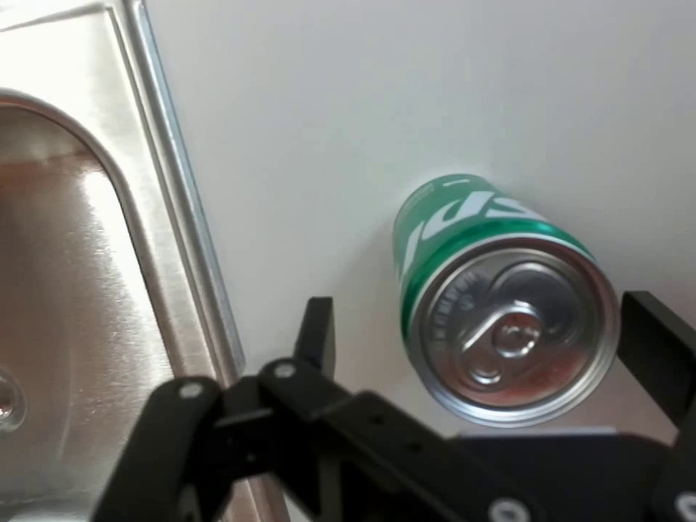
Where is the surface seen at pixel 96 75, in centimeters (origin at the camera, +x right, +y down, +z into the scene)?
(-10.2, -7.5, 22.3)

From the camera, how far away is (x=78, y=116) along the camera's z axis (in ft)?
0.747

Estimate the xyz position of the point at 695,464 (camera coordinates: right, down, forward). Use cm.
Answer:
(5.2, 3.0, 7.6)

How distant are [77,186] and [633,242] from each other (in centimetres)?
24.8

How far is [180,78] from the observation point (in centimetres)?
22.6

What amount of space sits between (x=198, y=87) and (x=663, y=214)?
8.26 inches

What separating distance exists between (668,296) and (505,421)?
0.439 feet

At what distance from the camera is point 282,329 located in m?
0.255

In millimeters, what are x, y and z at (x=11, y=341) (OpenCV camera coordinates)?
(-160, 39, 262)

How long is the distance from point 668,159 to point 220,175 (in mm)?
195

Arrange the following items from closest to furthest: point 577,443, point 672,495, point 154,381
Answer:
point 672,495 → point 577,443 → point 154,381

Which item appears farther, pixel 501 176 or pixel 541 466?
pixel 501 176

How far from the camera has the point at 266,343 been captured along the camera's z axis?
258 mm

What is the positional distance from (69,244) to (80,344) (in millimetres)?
49

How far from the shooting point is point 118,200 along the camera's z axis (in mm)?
240

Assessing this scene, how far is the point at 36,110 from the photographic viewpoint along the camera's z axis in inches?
9.01

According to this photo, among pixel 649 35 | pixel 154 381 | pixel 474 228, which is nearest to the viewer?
pixel 474 228

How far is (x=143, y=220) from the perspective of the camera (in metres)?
0.240

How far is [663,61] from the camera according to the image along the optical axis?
21.3cm

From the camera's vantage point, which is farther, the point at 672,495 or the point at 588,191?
the point at 588,191

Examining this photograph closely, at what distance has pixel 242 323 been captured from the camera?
25.5 cm

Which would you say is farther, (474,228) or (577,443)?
(474,228)

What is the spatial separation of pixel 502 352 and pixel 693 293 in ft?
0.476
